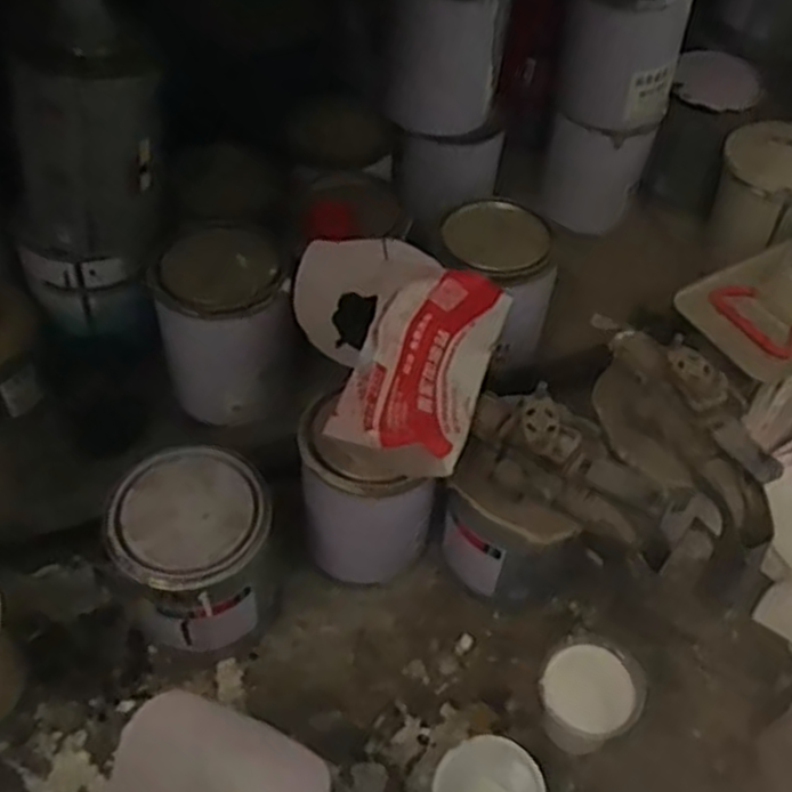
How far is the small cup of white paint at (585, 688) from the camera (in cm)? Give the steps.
Opposite edges: (586, 635), (586, 753)
Physical span ≈ 8.4 cm
Span in pixels = 753 − 635 = 118 px
Focal length ≈ 870 px
Distance from the camera = focal length × physical span ÷ span in pixels = 870 × 8.4 ÷ 118 = 61.9 cm
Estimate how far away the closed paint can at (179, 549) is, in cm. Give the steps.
Opposite edges: (188, 445), (188, 653)
Physical span ≈ 14.9 cm
Span in pixels = 653 − 445 = 208 px
Distance from the camera = focal length × physical span ÷ span in pixels = 870 × 14.9 ÷ 208 = 62.3 cm
